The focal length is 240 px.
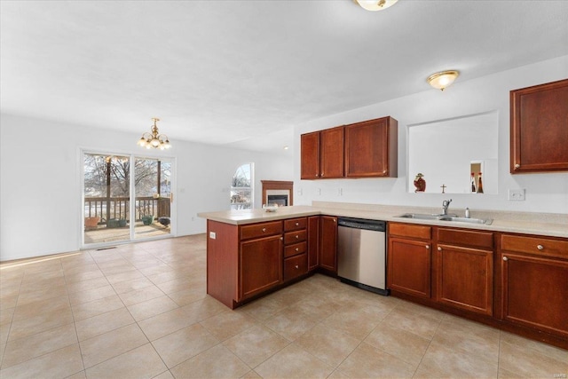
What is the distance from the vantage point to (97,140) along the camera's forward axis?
483 centimetres

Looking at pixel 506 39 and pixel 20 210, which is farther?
pixel 20 210

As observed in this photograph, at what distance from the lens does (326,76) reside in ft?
8.61

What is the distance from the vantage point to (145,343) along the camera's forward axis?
1.88 m

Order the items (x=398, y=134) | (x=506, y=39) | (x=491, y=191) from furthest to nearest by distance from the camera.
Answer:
(x=398, y=134)
(x=491, y=191)
(x=506, y=39)

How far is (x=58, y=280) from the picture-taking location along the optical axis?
3125 mm

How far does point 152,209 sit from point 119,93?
11.3 ft

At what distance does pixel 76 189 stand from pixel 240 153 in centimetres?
404

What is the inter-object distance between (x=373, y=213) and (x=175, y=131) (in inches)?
171

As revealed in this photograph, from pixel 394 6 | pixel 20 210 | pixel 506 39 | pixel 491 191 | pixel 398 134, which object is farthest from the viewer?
pixel 20 210

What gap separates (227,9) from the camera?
1626 millimetres

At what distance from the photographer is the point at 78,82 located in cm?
275

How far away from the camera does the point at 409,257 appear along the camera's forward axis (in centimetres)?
250

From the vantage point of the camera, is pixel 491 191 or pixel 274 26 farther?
pixel 491 191

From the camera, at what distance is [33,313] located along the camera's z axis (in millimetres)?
2311

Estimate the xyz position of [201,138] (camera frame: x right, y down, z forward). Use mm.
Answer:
(-2042, -1258, 5863)

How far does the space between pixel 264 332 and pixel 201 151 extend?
17.7 ft

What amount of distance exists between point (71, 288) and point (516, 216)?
200 inches

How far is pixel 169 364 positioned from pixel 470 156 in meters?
3.69

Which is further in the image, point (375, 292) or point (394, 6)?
point (375, 292)

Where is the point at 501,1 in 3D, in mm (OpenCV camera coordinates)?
(1439, -1242, 1557)

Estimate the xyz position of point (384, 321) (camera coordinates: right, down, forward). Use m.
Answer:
(0.93, 1.22, 2.18)

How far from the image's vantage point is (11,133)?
4023mm
